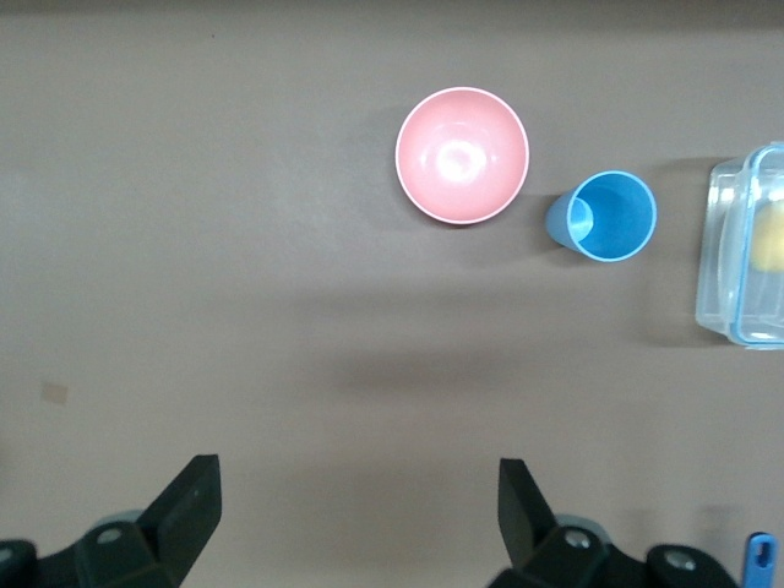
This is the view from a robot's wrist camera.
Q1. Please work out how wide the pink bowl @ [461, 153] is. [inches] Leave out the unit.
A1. 5.4

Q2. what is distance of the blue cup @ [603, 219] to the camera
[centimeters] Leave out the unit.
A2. 51.9

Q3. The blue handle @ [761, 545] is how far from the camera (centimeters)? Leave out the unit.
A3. 49.6

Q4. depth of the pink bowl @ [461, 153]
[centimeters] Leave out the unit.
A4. 52.1

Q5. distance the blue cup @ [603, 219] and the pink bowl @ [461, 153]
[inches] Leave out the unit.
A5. 6.8

